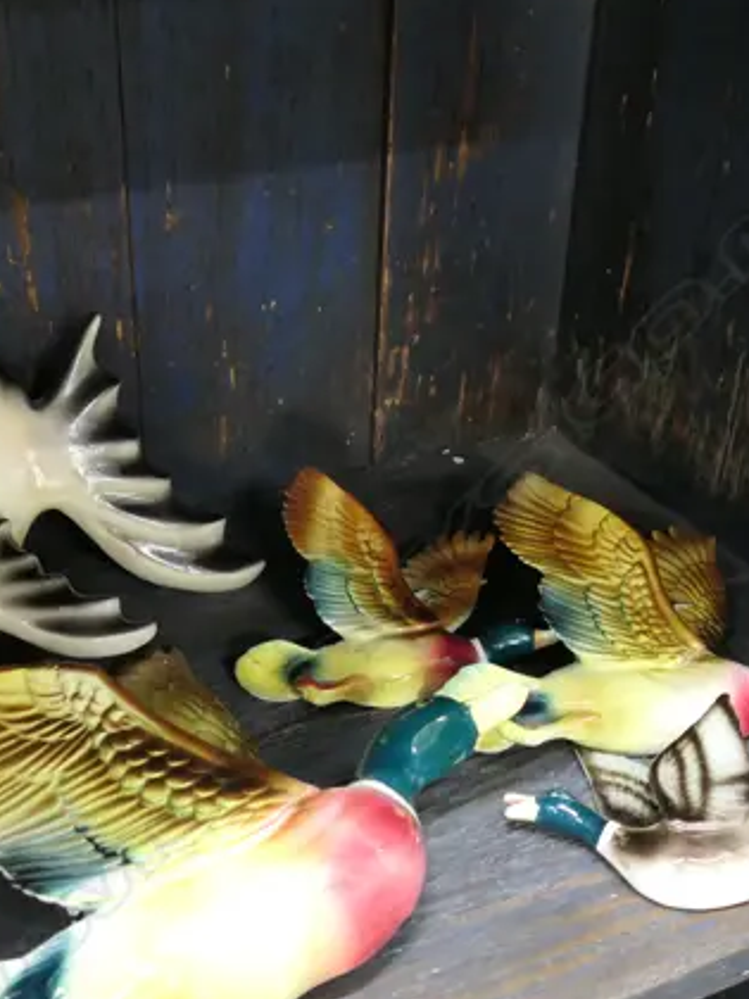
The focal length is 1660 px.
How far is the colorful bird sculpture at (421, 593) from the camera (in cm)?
66.8
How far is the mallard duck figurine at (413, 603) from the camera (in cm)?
66.8
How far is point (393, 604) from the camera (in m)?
0.637
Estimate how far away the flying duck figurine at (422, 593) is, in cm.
66.8
